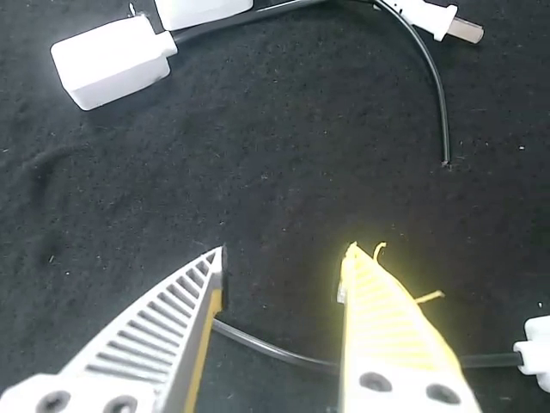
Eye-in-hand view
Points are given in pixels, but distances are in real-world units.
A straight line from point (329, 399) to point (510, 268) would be 9.2 cm long.
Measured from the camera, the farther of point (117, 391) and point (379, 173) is point (379, 173).
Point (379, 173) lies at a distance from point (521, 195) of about 6.1 cm.
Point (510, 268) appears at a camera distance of 16.3 cm.
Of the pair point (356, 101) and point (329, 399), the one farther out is point (356, 101).
